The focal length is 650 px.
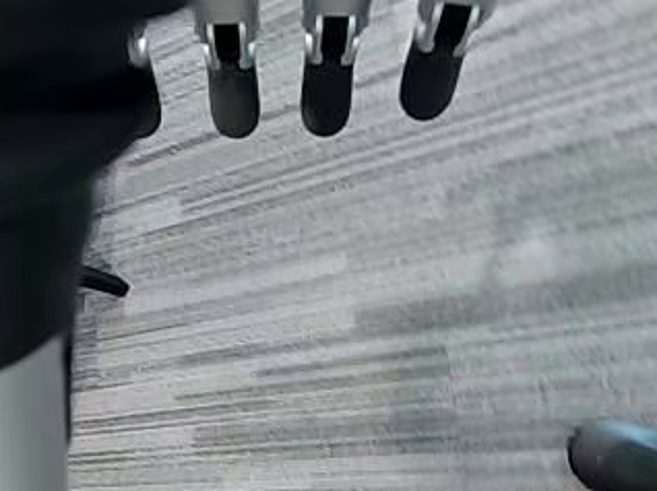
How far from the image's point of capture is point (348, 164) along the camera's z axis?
71.2 centimetres

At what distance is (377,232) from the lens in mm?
691

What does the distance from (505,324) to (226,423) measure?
31.7 cm

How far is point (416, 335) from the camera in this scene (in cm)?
66.5

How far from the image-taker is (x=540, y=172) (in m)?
0.644

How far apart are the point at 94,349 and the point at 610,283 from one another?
58.6cm

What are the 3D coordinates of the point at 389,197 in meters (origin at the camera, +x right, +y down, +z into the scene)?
(0.060, -0.049, 0.690)

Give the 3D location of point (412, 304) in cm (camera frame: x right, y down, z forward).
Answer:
(8.0, 5.9, 67.0)

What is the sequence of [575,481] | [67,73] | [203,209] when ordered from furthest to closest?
[203,209], [575,481], [67,73]

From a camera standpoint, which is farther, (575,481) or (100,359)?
(100,359)

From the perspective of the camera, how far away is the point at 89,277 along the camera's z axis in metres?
0.806

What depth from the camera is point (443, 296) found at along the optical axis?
0.660m

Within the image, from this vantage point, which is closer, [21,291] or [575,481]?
[21,291]

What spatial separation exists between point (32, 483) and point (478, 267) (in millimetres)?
605

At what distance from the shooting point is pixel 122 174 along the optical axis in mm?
831

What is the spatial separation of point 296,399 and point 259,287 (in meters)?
0.129

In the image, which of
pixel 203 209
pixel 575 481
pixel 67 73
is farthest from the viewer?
pixel 203 209

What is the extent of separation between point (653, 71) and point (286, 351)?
1.386 ft

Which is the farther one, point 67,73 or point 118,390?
point 118,390

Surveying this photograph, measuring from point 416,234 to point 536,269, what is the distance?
11.1cm

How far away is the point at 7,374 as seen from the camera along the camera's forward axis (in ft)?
0.205

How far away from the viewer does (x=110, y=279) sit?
807mm

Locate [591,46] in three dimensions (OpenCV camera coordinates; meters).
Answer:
(0.228, -0.177, 0.643)
